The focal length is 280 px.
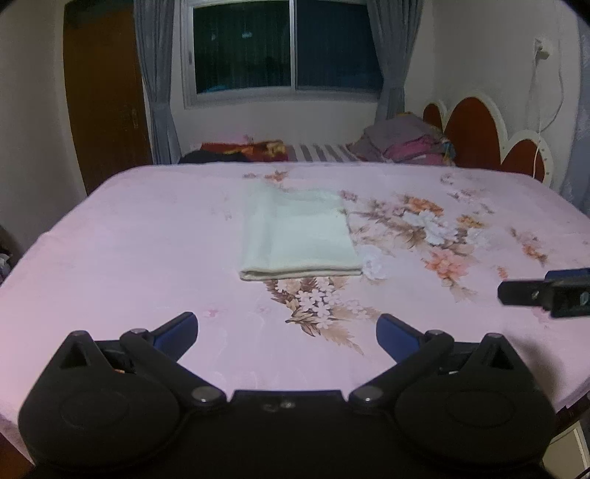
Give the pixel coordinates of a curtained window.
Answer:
(284, 48)

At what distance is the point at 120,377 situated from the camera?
58 mm

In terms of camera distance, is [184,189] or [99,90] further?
[99,90]

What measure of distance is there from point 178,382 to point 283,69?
2352 millimetres

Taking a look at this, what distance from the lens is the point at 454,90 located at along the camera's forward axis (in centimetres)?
155.2

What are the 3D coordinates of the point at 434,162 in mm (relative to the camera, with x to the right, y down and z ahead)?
(933, -567, 1528)

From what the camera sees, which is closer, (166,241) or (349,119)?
(166,241)

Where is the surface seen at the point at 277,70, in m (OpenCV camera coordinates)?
(-0.105, -1.454, 1.876)

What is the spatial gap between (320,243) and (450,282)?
224mm

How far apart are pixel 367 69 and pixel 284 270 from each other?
2.252 metres

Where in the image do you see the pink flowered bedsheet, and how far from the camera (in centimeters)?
(129, 240), 47.3 centimeters

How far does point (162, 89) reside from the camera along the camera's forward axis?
5.533 feet

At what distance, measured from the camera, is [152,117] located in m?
1.785

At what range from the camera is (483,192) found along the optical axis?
0.703 m

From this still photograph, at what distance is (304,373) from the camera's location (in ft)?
0.906

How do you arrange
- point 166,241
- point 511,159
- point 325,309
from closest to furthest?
point 325,309, point 166,241, point 511,159

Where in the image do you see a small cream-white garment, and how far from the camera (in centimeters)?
[301, 235], 44.0 centimeters

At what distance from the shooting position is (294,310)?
0.345 meters

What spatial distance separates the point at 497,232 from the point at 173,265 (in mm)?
694

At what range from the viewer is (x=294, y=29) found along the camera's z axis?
166.8 cm

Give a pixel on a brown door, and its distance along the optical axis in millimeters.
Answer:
[103,96], 1680 millimeters

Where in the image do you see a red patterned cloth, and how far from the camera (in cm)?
[254, 149], 165.9 cm

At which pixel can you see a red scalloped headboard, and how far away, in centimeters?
[475, 133], 137.5 centimeters
